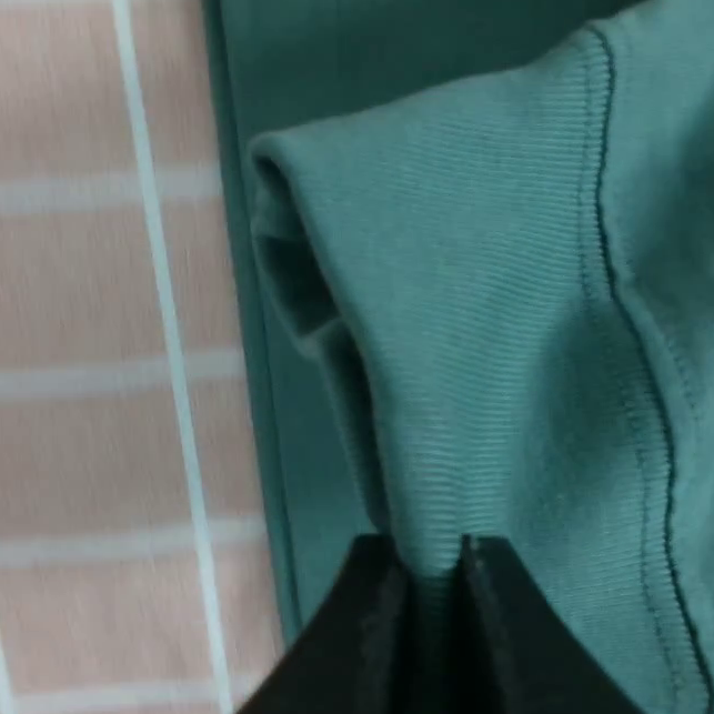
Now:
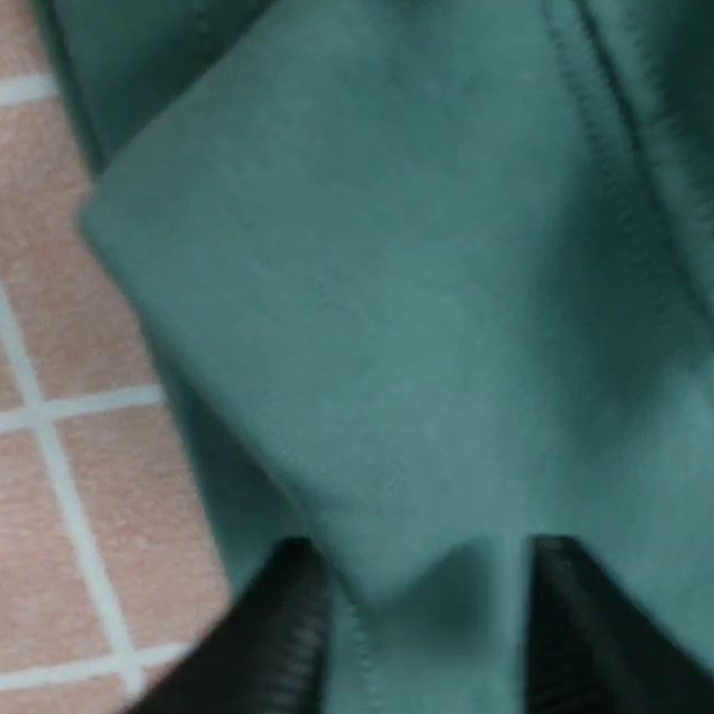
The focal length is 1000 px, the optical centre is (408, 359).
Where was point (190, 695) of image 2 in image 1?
on the gripper
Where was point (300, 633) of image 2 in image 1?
on the gripper
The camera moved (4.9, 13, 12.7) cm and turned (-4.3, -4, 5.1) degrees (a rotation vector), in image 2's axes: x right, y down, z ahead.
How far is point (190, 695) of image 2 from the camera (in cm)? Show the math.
Same point in image 1: it moves with the camera, so can't triangulate
Depth: about 8.1 cm
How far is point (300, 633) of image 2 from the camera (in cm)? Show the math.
Same point in image 1: it moves with the camera, so can't triangulate
Depth: about 9.3 cm
